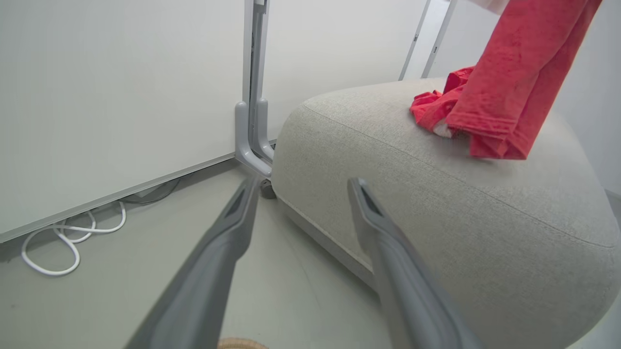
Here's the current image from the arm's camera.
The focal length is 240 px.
Input: camera distance: the light-grey seat at (436,203) less than the point at (261,26)?
Output: yes
Input: Depth-wise, how much farther is the point at (453,39) than the point at (513,243), in centimeters? Answer in a sentence.
Output: The extra depth of the point at (453,39) over the point at (513,243) is 91.8cm.
Input: is the point at (364,162) more distant from the lens than the point at (271,59)
Output: no
Input: Estimate the camera's range to the point at (296,159). In centimeters, please. Answer in a sentence.
Output: The distance between the lens and the point at (296,159) is 47.0cm.
Input: What is the direct line distance between the point at (513,243) and the light-grey seat at (436,203), in centimeters? Answer in a sentence.
Output: The real-world distance between the point at (513,243) and the light-grey seat at (436,203) is approximately 9.2cm.
Input: Quick one: depth of the point at (510,263), in centimeters? Answer in a sentence.
Output: From where the picture was taken, the point at (510,263) is about 26.8cm away.
